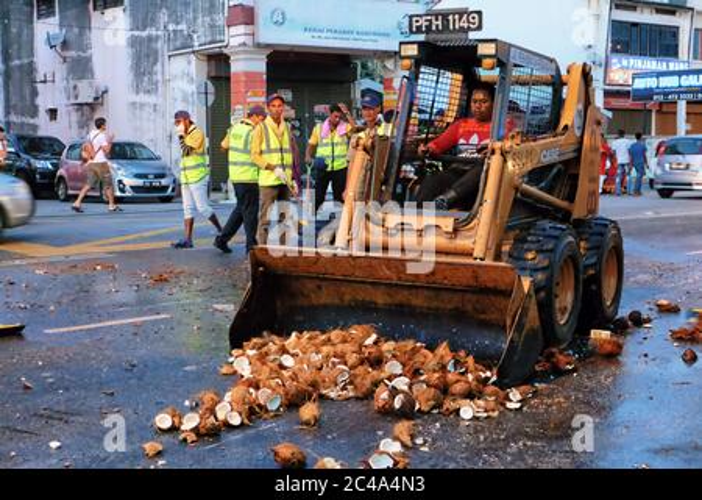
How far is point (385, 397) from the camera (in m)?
5.352
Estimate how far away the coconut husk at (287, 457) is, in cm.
455.5
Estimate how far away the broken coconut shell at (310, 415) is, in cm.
520.3
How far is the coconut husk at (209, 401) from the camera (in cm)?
528.1
